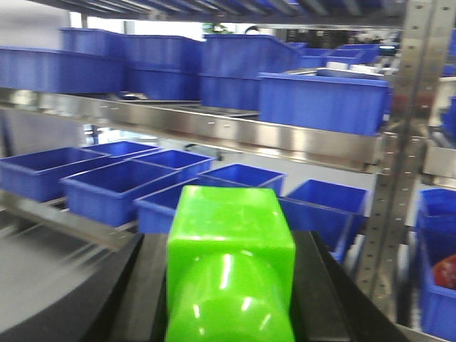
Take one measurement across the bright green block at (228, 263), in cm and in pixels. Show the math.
True size ≈ 3.2 cm
Endpoints: (166, 263), (294, 264)
Size in pixels = √((294 - 166)² + (264 - 263)²) = 128 px
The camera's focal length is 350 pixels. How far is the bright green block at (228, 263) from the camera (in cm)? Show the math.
Depth = focal length · true size / size in pixels = 350 · 3.2 / 128 = 8.8 cm
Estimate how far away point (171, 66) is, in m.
1.680
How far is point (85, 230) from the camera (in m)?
1.509
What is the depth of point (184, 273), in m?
0.088
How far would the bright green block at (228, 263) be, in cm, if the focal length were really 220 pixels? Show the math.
Depth = focal length · true size / size in pixels = 220 · 3.2 / 128 = 5.5 cm
